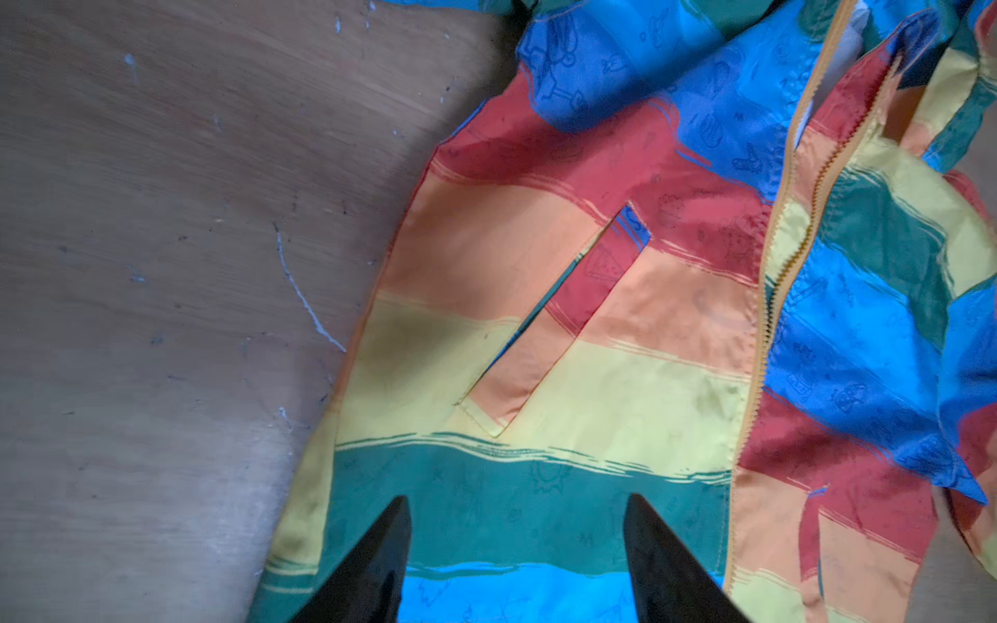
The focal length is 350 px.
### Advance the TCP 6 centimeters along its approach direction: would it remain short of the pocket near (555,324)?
Yes.

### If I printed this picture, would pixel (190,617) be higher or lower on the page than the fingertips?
Lower.

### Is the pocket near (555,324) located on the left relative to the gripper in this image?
No.

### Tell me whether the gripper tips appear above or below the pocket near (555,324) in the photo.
Below.

